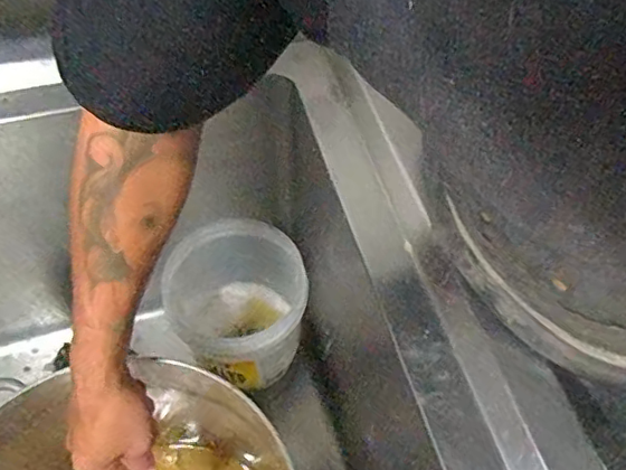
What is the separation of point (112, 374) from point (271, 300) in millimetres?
395

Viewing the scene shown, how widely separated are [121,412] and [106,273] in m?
0.12

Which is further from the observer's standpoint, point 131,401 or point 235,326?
point 235,326

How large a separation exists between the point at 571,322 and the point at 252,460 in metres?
0.48

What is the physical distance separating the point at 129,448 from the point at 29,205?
329 millimetres

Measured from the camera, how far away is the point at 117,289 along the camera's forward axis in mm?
455

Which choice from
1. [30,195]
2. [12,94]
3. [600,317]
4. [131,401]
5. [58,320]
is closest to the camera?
[600,317]

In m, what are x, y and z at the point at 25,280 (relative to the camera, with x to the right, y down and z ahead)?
(-0.379, 0.060, 0.824)

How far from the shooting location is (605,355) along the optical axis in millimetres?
370

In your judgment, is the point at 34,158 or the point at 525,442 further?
the point at 34,158

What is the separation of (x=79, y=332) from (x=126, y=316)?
36 millimetres

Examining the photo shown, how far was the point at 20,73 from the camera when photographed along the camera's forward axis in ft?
2.06

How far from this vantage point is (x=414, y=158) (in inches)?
21.80

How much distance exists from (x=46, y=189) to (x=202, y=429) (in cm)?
32.9

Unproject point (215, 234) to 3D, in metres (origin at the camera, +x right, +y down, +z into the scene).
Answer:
(-0.120, -0.001, 0.770)

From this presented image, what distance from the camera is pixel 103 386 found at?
0.48 metres

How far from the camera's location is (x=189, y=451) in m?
0.74

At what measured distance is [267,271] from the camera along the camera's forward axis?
875 millimetres

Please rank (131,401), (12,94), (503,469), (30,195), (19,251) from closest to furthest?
(503,469), (131,401), (12,94), (30,195), (19,251)

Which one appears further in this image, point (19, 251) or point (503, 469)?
point (19, 251)

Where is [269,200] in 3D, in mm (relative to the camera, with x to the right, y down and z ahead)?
(-53, -42, 767)

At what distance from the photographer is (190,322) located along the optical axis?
0.82 metres

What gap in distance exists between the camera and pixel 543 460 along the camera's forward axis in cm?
40.6
